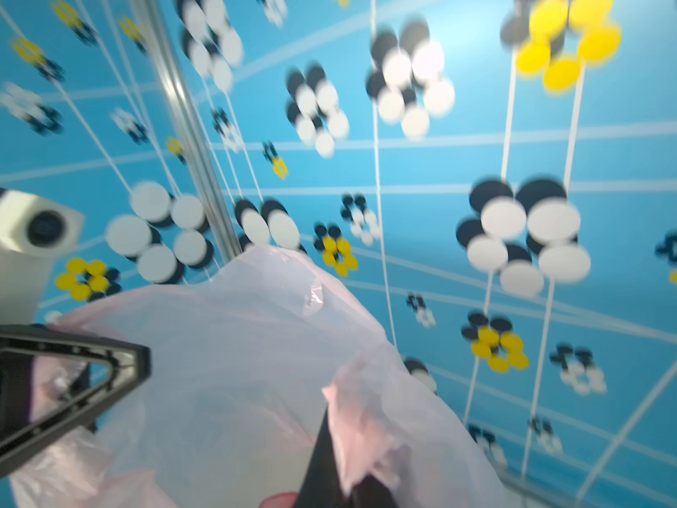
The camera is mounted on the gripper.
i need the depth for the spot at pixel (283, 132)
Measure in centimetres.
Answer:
Close to 50.8 centimetres.
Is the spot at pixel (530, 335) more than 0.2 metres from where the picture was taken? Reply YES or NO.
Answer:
YES
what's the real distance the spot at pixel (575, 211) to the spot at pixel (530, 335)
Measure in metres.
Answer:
The distance is about 0.194 metres.
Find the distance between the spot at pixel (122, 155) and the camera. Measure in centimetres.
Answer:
The camera is 54.6 centimetres from the spot at pixel (122, 155).
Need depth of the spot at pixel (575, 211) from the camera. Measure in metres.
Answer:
Maybe 0.335 metres.
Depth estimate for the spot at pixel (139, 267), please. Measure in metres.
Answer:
The depth is 0.604 metres.
